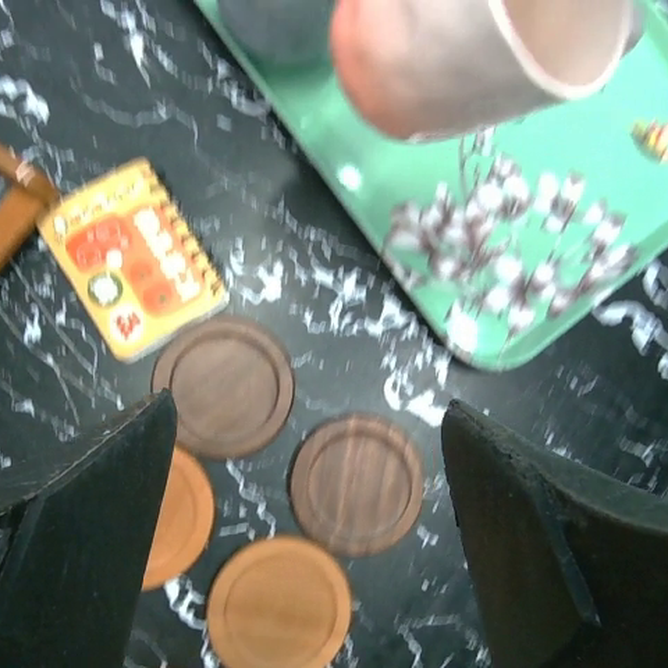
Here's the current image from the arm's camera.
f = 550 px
In reality, the dark coaster at pixel 356,479 is 0.087 m wide.
Between the off-white cup at pixel 440,68 and the green tray, the one more in the foreground is the off-white cup.
